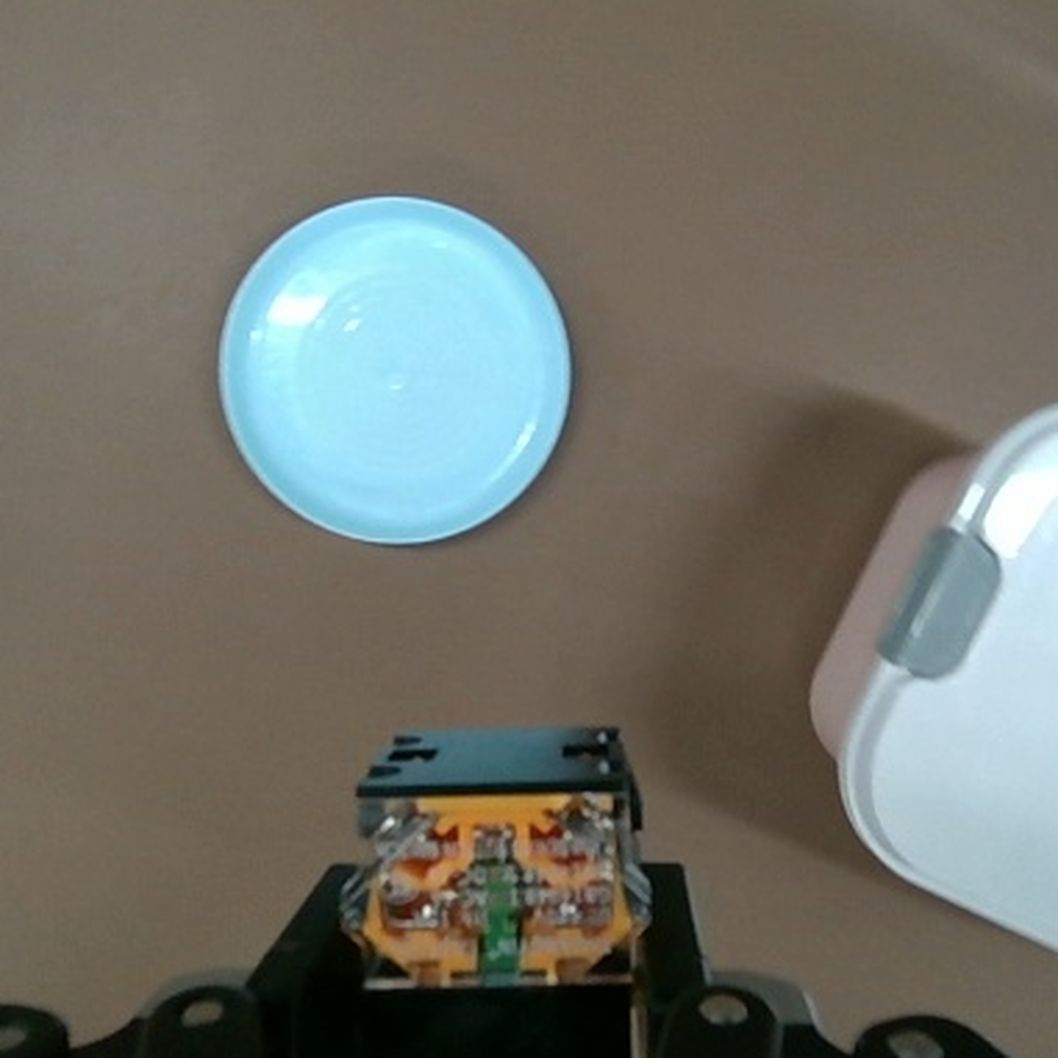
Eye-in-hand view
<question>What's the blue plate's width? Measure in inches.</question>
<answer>roughly 7.4 inches</answer>
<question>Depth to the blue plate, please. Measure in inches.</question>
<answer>Around 23.4 inches.</answer>
